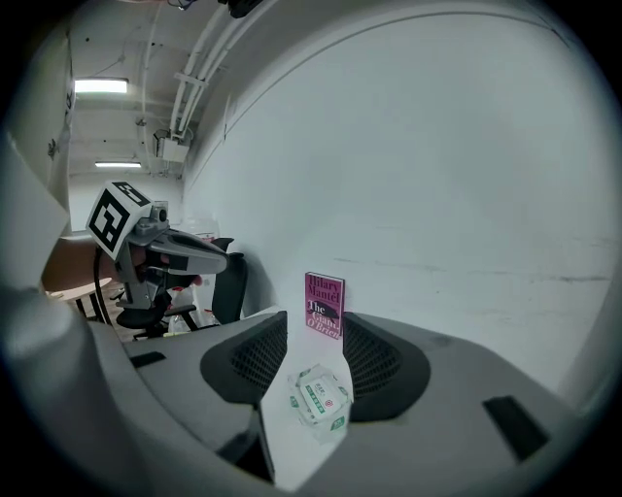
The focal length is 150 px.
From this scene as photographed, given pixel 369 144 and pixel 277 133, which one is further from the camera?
pixel 277 133

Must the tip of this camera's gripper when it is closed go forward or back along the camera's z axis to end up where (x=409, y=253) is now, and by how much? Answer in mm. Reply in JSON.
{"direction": "forward", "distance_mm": 259}

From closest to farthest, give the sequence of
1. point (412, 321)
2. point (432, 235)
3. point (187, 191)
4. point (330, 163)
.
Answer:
1. point (432, 235)
2. point (412, 321)
3. point (330, 163)
4. point (187, 191)

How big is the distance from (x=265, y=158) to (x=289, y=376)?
0.96 m

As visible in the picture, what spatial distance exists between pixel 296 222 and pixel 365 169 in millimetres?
341

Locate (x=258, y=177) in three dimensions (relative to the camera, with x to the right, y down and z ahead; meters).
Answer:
(-0.323, -0.404, 0.783)

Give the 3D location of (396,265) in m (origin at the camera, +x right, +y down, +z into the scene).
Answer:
(0.240, 0.057, 0.391)

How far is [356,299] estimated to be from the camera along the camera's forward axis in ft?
1.57

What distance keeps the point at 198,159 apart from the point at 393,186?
3016 mm

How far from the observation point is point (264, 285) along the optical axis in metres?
0.83

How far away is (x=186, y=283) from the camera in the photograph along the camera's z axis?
18.3 cm

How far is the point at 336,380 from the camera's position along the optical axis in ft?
1.10

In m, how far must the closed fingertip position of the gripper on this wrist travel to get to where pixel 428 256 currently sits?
0.39

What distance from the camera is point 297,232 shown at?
0.62 meters

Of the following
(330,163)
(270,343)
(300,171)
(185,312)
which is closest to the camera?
(270,343)

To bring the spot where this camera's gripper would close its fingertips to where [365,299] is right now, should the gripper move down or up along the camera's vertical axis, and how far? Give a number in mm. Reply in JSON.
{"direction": "down", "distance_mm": 125}

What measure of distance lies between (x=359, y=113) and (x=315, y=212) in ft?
1.31

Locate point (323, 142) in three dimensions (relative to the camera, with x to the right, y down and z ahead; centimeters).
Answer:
(3.8, -40.3, 49.8)

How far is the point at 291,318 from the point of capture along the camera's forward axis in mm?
650

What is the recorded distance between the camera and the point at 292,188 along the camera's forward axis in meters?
0.62

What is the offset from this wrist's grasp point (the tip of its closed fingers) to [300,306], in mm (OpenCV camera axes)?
(-51, 228, 544)

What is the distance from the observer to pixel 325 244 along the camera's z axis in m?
0.54

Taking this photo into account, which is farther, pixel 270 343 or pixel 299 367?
pixel 299 367

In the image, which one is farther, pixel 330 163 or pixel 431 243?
pixel 330 163

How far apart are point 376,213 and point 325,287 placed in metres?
0.31

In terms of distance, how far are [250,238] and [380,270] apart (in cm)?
77.1

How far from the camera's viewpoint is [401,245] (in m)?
0.38
